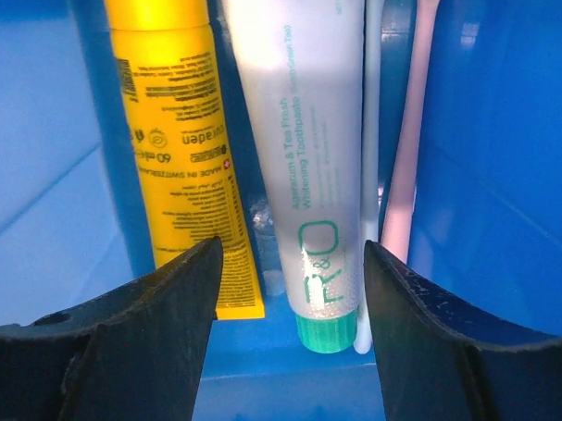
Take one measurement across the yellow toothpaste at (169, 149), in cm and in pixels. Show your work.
Actual size ≈ 3.2 cm
Opposite edges: (134, 156), (228, 139)
Size in the image = √((228 − 134)² + (156 − 139)²) = 96 px
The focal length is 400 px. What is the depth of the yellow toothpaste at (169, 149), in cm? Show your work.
Depth = focal length × actual size / size in the image = 400 × 3.2 / 96 = 13.3 cm
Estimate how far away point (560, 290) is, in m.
0.095
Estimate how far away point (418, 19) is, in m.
0.139
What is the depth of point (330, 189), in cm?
14.3
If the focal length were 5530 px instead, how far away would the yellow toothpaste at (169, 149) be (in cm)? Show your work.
Depth = focal length × actual size / size in the image = 5530 × 3.2 / 96 = 184.3 cm
